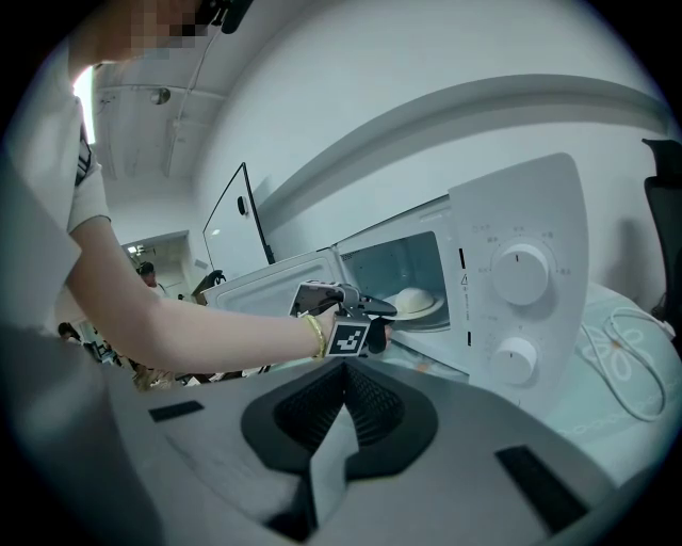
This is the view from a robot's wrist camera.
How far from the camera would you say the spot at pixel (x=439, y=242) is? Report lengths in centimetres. 17.1
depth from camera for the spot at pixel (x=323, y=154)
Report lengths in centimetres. 71.0
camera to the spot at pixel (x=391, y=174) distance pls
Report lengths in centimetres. 70.3
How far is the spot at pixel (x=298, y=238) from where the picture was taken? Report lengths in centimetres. 114.1
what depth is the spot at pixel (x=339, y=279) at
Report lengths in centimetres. 44.1
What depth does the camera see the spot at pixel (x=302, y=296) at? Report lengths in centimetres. 27.5
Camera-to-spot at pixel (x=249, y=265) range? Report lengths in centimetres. 104.7
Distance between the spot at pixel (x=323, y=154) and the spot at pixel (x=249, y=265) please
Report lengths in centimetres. 85.1
